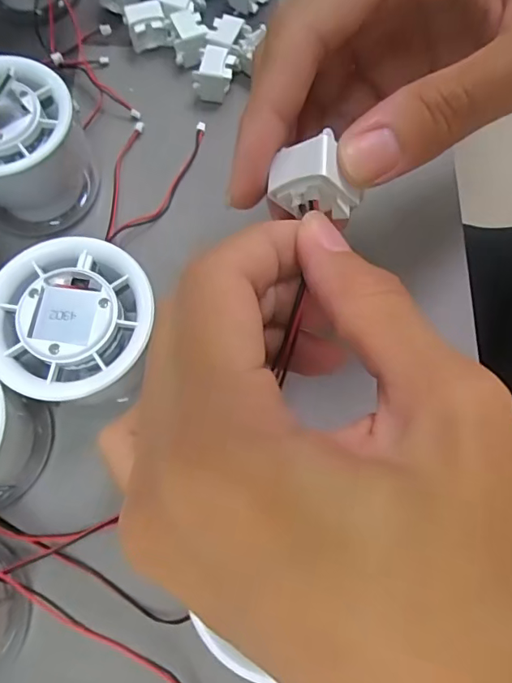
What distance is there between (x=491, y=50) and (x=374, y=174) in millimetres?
39

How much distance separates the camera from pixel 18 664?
18.3 centimetres

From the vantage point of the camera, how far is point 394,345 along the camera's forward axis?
0.103 meters

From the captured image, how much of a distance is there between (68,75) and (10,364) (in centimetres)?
18.0

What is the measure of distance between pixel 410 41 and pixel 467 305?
113 millimetres

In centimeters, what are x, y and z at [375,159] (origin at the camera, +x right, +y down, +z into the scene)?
(3.1, -4.8, 12.7)

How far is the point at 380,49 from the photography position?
15.4 cm

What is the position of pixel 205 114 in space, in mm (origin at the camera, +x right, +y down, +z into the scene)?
(-27, -120, 252)

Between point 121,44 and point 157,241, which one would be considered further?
point 121,44

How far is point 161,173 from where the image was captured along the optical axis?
0.241 meters

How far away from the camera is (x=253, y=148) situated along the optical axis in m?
0.129

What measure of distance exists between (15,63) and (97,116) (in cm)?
5.6

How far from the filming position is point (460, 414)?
0.090 m

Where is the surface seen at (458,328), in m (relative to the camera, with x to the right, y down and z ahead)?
(0.089, -0.006, 0.219)

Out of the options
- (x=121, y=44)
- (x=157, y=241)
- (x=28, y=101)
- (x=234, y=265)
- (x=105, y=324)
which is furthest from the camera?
(x=121, y=44)

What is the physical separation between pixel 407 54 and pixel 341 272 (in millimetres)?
94

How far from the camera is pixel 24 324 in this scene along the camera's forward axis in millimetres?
162

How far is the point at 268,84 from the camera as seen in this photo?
4.78 inches

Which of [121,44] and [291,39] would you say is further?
[121,44]

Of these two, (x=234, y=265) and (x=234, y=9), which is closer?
(x=234, y=265)

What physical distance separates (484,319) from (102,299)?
1.241ft

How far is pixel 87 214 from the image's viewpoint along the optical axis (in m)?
0.236

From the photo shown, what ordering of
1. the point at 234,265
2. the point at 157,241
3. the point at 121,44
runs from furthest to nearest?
1. the point at 121,44
2. the point at 157,241
3. the point at 234,265
